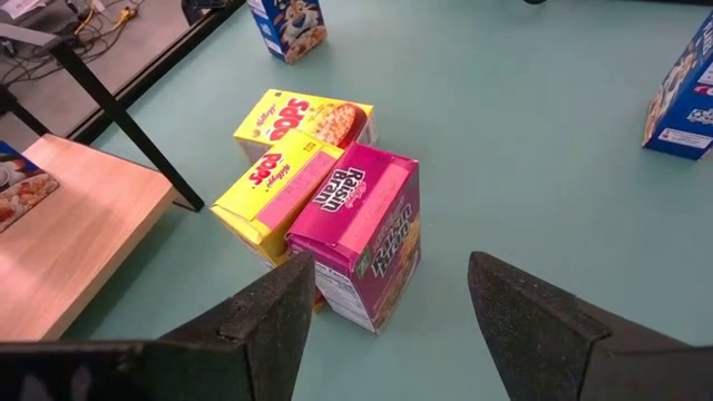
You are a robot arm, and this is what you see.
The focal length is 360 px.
is the yellow box at (x=335, y=120) down or up from the pink Raisin Bran box at (x=358, y=223) in the photo? one word answer
=> Up
Relative to the gripper, is the blue box at (x=287, y=18) on the right? True or false?
=> False
Looking across the image horizontally, which side of the yellow box at (x=335, y=120) are the gripper fingers on?
=> Right
To get the pink Raisin Bran box at (x=358, y=223) over to the yellow box at (x=335, y=120), would it have to move closer to the camera or farther from the camera?
=> Farther
The blue box at (x=287, y=18) is the goal: which vertical direction on screen gets the yellow box at (x=335, y=120) there?
=> Up
To avoid the pink Raisin Bran box at (x=358, y=223), does the gripper go right or left?
=> Right
Seen from the camera, does the pink Raisin Bran box at (x=358, y=223) appear farther or closer than the blue box at (x=287, y=18)?
=> Closer
